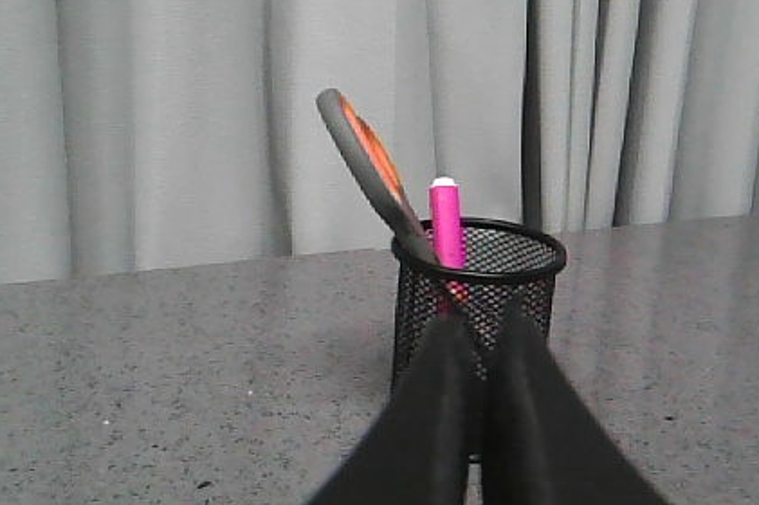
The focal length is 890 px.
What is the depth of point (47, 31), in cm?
56.7
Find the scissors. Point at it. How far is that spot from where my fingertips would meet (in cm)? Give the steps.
Where the fingertips would meet: at (481, 381), depth ≈ 11.6 cm
Scissors: at (361, 146), depth ≈ 41.9 cm
Forward = object depth − fingertip depth = 41.9 − 11.6 = 30.3 cm
Right of the fingertips ≈ -5.8 cm
Down from the fingertips ≈ -2.4 cm
Straight-line distance = √(forward² + right² + down²) = √(30.3² + (-5.8)² + (-2.4)²) = 30.9 cm
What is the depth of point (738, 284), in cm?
71.0
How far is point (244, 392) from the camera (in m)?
0.476
